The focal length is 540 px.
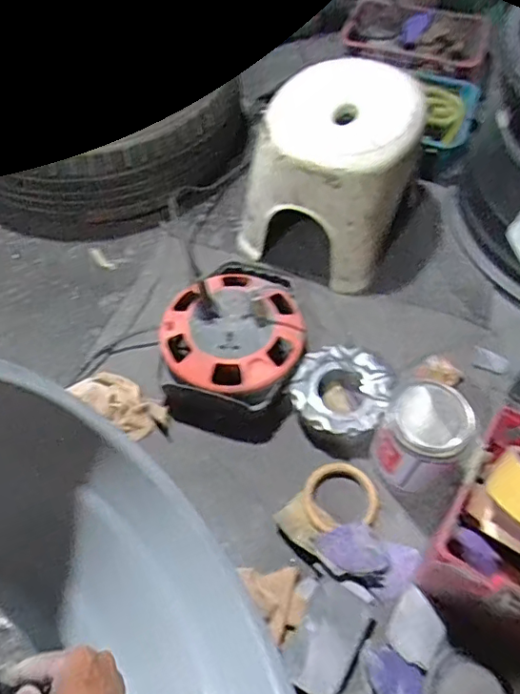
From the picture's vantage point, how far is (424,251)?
95.3 centimetres

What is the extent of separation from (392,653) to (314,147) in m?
0.640

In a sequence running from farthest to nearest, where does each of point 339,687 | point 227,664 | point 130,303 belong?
point 130,303 → point 339,687 → point 227,664

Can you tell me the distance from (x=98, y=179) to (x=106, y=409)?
1.297 ft

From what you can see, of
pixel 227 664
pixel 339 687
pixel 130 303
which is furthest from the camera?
pixel 130 303

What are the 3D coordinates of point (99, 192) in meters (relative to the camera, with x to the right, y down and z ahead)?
(-0.268, -0.258, 0.902)

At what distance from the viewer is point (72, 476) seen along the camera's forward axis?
53.0 cm

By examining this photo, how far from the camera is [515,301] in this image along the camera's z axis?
0.845 meters

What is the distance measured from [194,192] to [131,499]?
590 millimetres

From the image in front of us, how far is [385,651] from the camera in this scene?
59.9cm

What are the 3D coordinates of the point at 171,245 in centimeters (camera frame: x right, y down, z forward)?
(-15.0, -17.3, 92.2)

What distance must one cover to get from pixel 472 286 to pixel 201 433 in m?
0.488

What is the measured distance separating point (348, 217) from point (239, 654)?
21.77 inches

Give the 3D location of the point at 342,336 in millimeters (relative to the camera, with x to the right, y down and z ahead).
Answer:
(128, -15, 838)

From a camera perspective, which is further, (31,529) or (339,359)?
(339,359)

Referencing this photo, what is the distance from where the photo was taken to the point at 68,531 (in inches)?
21.26

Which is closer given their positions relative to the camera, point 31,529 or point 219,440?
point 31,529

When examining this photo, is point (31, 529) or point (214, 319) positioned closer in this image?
point (31, 529)

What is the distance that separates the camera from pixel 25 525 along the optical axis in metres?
0.530

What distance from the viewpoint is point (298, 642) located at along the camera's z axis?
0.598 meters

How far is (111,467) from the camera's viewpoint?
0.534m

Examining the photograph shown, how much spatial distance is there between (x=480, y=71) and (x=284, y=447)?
0.860 meters

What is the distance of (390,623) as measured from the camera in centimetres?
62.9
